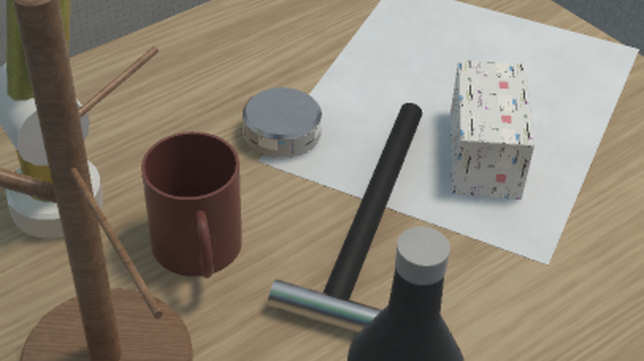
Operator: What distance separates the box located at x=490, y=130 from the hammer located at x=356, y=241? Tell me briefly.
Robot: Roughly 17 centimeters in a straight line.
Operator: dist the can located at x=281, y=122 to the point at x=343, y=249? Tell me briefly.
Robot: About 18 centimeters apart.
Operator: How distant is the point at x=34, y=167 from the point at x=582, y=35? Tell me briefly.
Robot: Estimated: 68 centimeters.
Operator: What's the z-distance of the hammer located at x=356, y=241 from the camera? Answer in a sentence.
Robot: That's 95 centimeters.
Operator: What is the depth value of the box located at x=490, y=130? Answer in a sentence.
Robot: Its depth is about 100 centimeters.
Operator: depth of the can located at x=281, y=122 relative to the point at x=119, y=306, how much more
Tell me briefly.
Robot: Approximately 15 centimeters.
